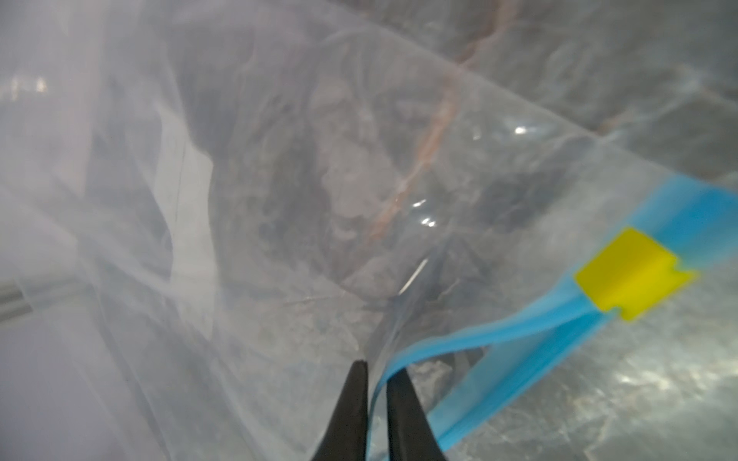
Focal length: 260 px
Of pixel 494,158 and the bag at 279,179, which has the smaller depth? Pixel 494,158
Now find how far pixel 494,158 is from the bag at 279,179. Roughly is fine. 87 millimeters
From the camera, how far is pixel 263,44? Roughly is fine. 103 millimeters
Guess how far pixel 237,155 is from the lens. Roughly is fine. 125 millimeters
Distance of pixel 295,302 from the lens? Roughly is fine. 129 millimeters
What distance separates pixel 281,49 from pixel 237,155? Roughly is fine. 51 millimeters
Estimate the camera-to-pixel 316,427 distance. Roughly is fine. 145 millimeters
